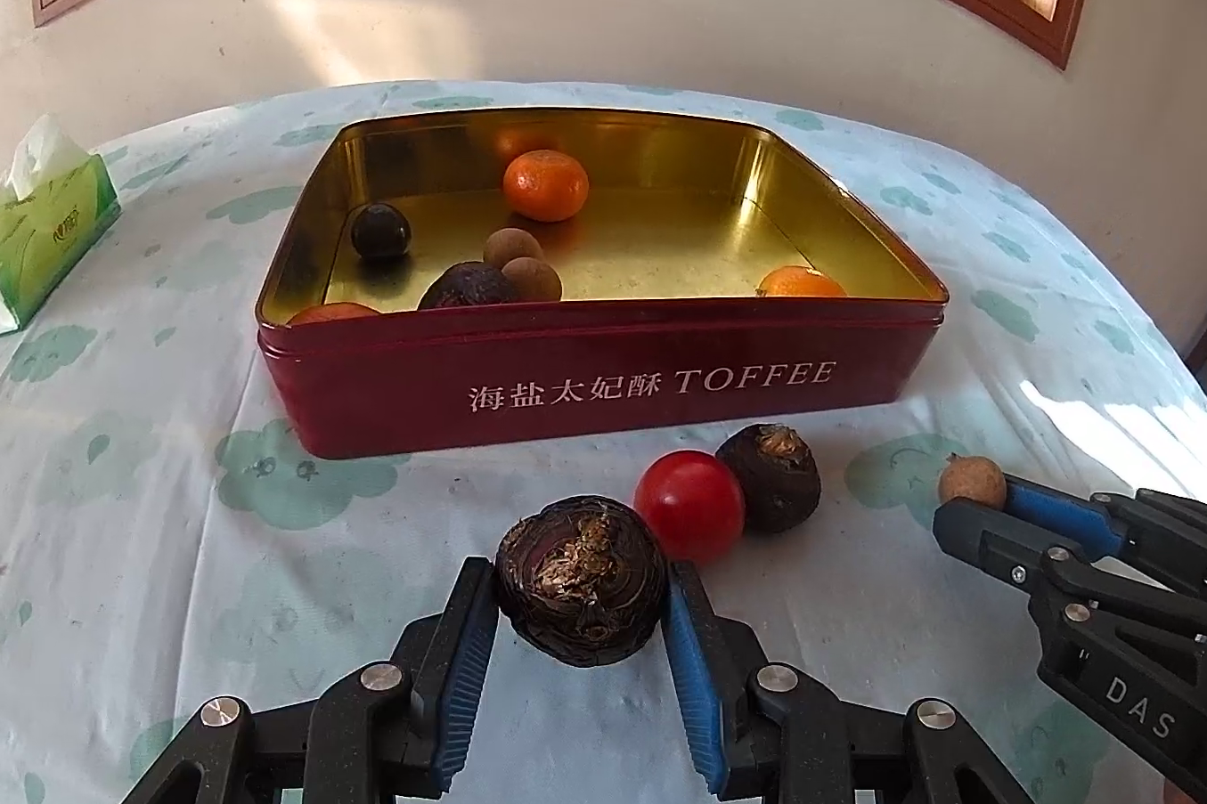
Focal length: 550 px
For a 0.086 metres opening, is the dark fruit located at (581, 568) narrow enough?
Yes
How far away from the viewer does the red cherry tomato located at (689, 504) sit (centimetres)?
Depth: 13.1 centimetres.
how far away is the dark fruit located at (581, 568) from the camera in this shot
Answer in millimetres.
It's 107 millimetres away.
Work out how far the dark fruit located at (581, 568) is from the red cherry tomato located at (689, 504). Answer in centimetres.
Estimated: 3.7 centimetres.
